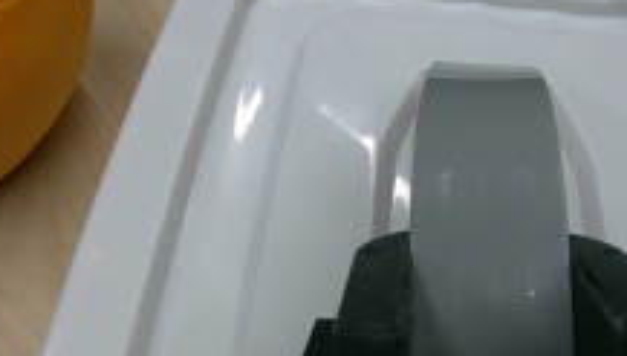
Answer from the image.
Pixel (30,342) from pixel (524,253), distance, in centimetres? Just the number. 23.3
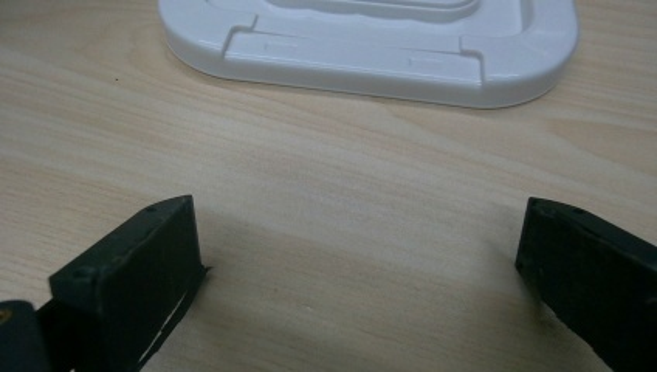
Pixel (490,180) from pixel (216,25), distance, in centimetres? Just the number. 11.5
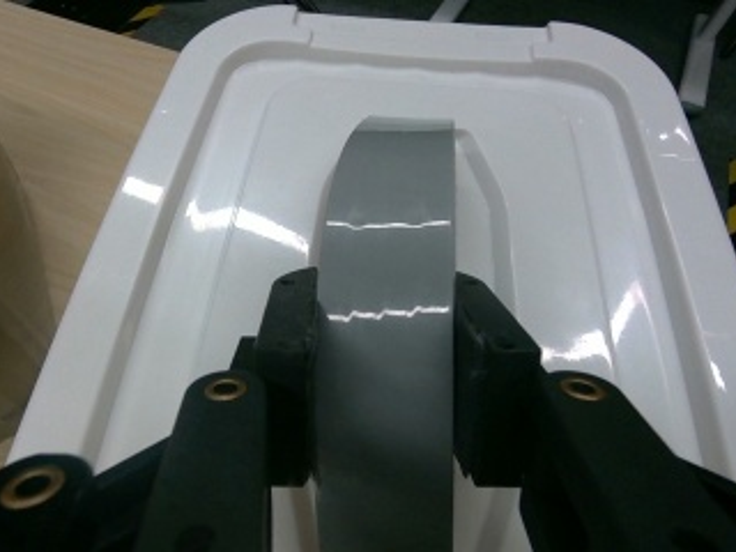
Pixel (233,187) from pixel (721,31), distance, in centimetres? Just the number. 206.6
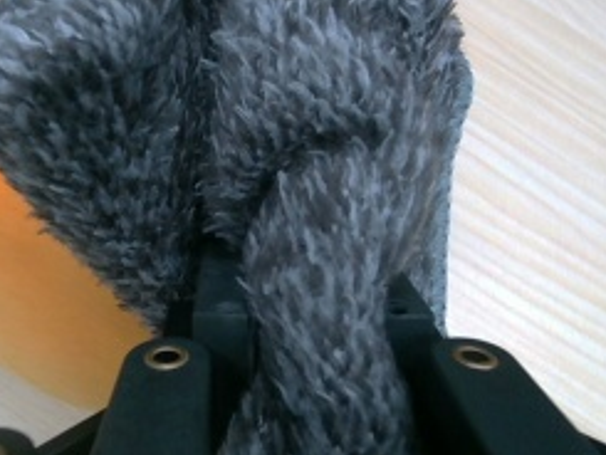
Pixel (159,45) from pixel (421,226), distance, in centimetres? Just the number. 4.7
